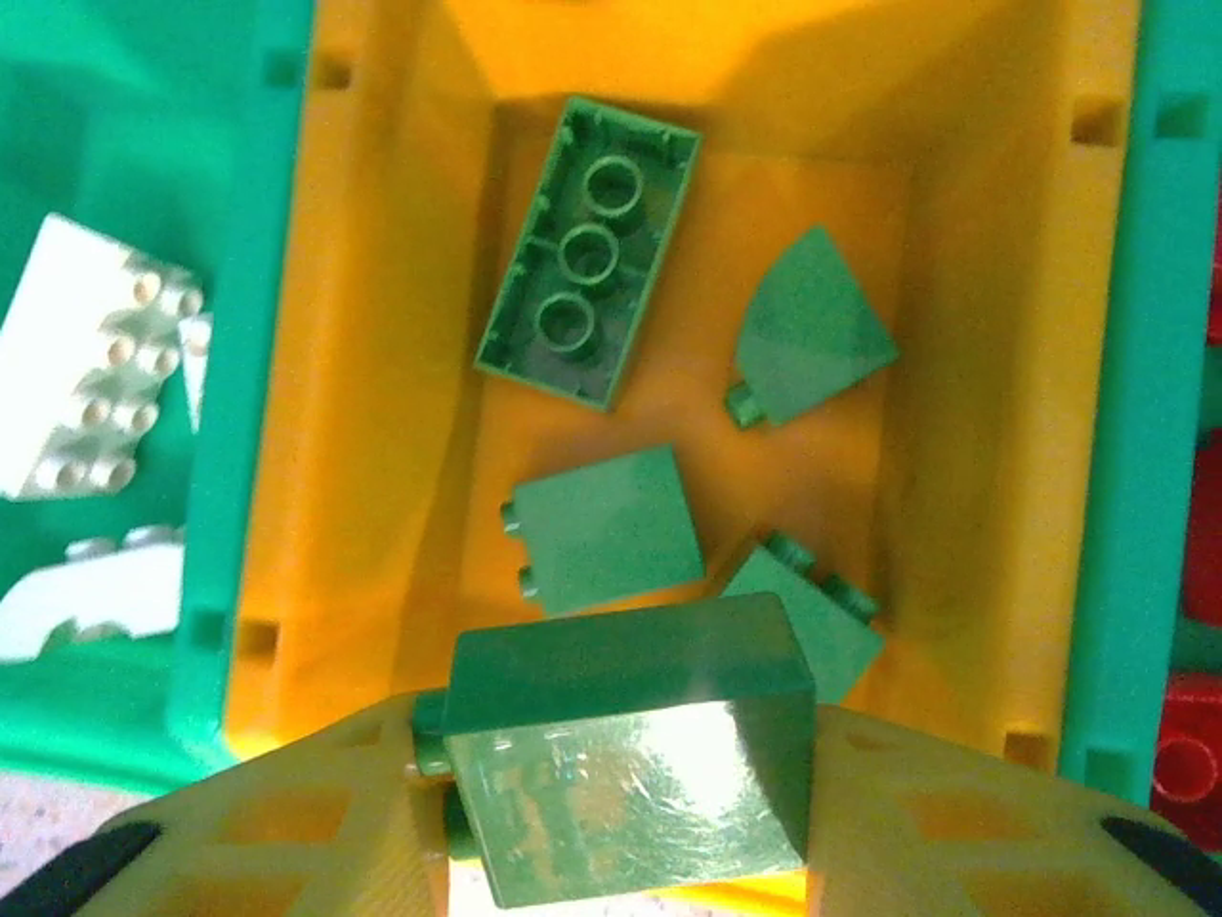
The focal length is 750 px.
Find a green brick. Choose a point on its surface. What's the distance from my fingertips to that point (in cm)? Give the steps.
Where the fingertips would meet: pixel (624, 744), depth ≈ 9.3 cm
Green brick: pixel (632, 767), depth ≈ 7.7 cm
Forward = object depth - fingertip depth = 7.7 - 9.3 = -1.6 cm
Right of the fingertips ≈ 0.1 cm
Down from the fingertips ≈ -0.4 cm
Straight-line distance = sqrt(forward^2 + right^2 + down^2) = sqrt((-1.6)^2 + 0.1^2 + (-0.4)^2) = 1.7 cm
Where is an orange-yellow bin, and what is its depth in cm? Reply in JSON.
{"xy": [972, 440], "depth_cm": 12.2}
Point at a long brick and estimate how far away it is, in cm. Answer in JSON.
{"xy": [587, 255], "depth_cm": 17.5}
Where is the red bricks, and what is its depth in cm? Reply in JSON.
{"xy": [1192, 736], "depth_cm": 15.1}
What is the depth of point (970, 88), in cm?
13.4
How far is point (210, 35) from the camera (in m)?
0.16
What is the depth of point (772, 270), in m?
0.15
